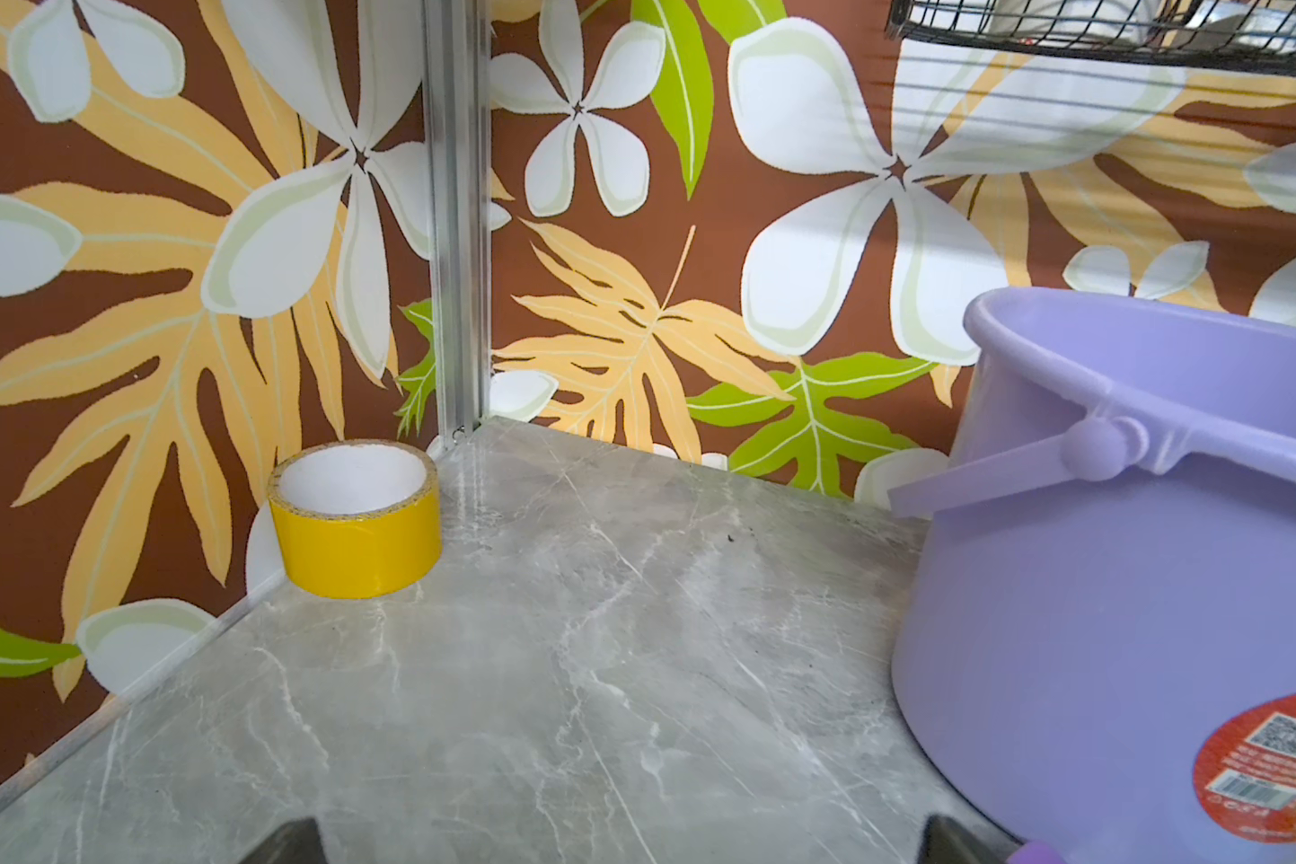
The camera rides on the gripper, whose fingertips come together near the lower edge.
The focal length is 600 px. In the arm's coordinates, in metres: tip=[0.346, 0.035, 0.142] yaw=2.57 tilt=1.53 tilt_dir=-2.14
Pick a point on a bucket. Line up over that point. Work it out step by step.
Bucket: pixel (1189, 650)
Going straight down, the gripper lands: below the picture
Error right in the picture ~ 0.173 m
Error up in the picture ~ 0.079 m
Picture right, in the arm's axes = (cos(yaw), sin(yaw)) = (cos(2.57), sin(2.57)) = (-0.841, 0.541)
Picture up, in the arm's axes = (-sin(yaw), cos(yaw)) = (-0.541, -0.841)
Move = error right * picture right + error up * picture up = 0.173 * (-0.841, 0.541) + 0.079 * (-0.541, -0.841) = (-0.188, 0.027) m
Goal = tip + move = (0.346, 0.035) + (-0.188, 0.027) = (0.158, 0.062) m
Length of the move = sqrt((-0.188)**2 + 0.027**2) = 0.190 m
Lined up already (within 0.02 m)? 0.190 >= 0.02, so no
